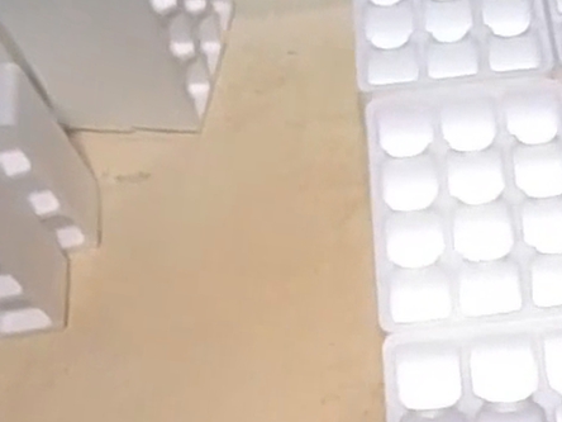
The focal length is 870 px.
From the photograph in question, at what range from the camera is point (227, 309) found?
817mm

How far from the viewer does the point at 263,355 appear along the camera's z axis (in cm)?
77.9

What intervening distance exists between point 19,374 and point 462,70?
1.651 feet

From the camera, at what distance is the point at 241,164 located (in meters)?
0.912

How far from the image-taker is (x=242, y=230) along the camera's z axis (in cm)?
86.6

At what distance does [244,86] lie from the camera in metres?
0.975

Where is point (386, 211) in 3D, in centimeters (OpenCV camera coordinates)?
(9.4, 0.1, 76.0)

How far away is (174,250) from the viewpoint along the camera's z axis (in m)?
0.867

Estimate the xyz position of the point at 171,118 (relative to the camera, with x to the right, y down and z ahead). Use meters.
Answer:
(-0.110, -0.093, 0.949)

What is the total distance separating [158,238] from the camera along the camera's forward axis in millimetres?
877

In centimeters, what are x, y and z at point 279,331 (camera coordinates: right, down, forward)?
(0.0, 11.0, 78.8)

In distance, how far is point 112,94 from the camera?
928mm

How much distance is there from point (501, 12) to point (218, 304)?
1.334 feet

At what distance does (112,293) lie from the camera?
84.8cm
